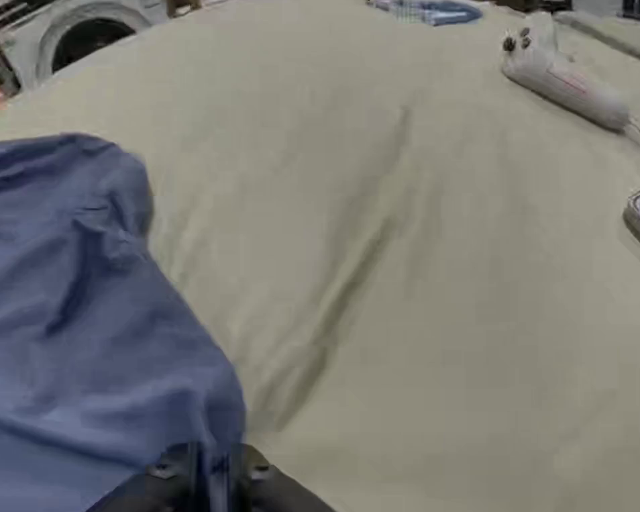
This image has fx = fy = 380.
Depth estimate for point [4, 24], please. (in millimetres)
About 823 mm.
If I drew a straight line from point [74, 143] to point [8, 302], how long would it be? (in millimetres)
About 136 mm.
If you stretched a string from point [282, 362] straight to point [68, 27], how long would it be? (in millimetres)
About 1437 mm.
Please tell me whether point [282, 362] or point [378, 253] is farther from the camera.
Point [378, 253].
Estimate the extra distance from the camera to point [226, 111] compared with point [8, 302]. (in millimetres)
About 88 mm.
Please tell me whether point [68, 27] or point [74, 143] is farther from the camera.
Point [68, 27].
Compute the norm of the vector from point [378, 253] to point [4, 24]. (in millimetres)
About 1473 mm.
